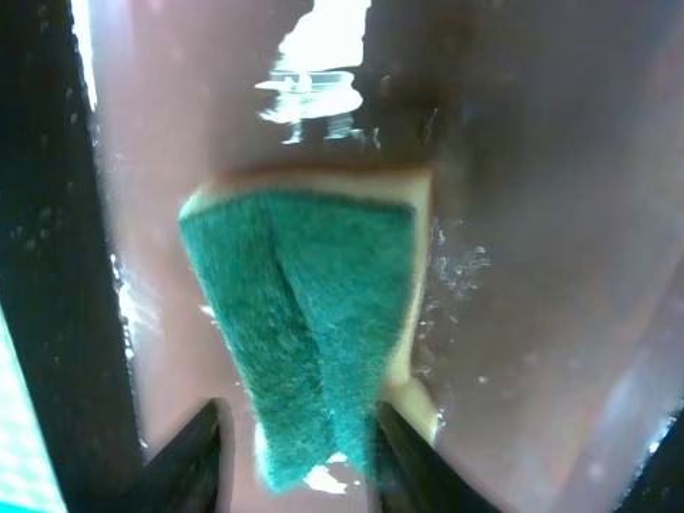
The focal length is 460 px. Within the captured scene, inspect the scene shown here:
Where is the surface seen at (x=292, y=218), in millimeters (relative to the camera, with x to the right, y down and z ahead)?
(-10, -8, 95)

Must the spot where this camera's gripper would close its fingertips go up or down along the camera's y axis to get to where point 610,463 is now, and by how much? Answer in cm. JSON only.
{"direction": "down", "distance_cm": 3.1}

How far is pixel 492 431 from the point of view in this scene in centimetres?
15.4

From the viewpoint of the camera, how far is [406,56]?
10.4 cm

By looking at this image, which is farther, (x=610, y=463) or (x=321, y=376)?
(x=610, y=463)

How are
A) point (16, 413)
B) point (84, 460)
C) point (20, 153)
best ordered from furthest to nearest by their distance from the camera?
point (16, 413) > point (84, 460) > point (20, 153)

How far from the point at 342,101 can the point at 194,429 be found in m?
0.078

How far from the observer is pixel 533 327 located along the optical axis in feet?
0.438

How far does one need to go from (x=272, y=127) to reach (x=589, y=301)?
0.309 feet

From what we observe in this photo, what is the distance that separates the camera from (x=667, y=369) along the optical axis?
0.444 ft

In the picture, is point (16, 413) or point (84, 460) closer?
point (84, 460)

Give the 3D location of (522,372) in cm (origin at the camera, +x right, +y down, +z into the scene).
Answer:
(5.3, 3.4, 14.1)

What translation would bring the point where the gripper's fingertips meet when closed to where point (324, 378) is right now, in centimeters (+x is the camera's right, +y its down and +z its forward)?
(0.5, -0.5, 1.9)

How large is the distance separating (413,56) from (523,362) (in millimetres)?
91

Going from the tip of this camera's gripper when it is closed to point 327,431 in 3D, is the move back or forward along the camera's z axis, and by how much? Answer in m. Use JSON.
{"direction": "forward", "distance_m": 0.026}

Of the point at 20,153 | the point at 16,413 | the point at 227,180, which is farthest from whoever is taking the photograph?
the point at 16,413

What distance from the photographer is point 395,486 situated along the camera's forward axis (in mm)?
74

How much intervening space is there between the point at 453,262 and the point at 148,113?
89 mm

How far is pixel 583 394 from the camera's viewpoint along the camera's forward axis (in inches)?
5.61

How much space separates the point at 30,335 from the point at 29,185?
1.52 inches

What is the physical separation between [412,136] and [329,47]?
2.8 centimetres

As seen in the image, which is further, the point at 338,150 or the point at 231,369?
the point at 231,369

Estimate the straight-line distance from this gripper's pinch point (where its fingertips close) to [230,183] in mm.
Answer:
64

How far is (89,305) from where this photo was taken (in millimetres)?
131

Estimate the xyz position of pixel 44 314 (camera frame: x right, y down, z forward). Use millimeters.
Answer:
(-78, 15, 114)

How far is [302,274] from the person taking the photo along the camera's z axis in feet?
0.329

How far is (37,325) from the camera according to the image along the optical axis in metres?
0.112
